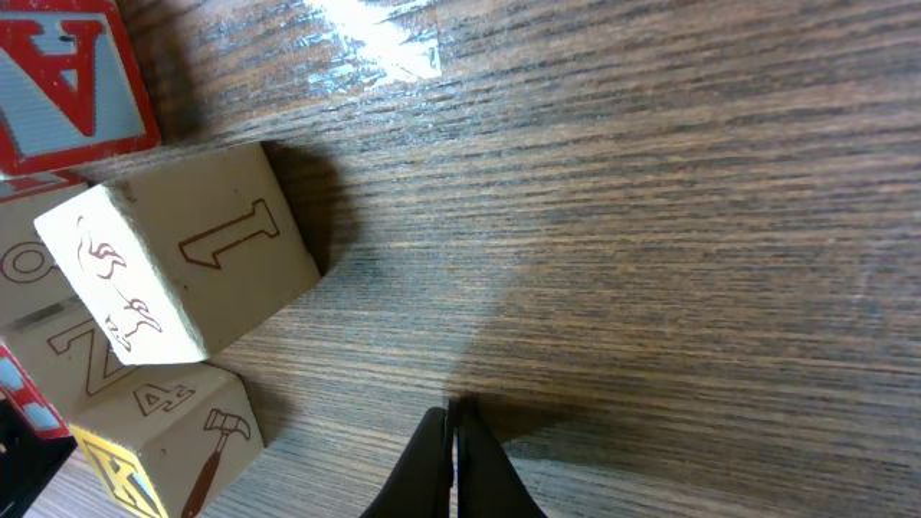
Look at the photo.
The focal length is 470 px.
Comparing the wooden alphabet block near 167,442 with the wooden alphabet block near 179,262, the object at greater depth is the wooden alphabet block near 167,442.
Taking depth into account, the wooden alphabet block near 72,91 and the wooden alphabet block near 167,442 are 8 centimetres apart.
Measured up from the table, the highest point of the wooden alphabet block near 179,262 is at 3 centimetres.
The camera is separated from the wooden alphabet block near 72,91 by 8 centimetres.
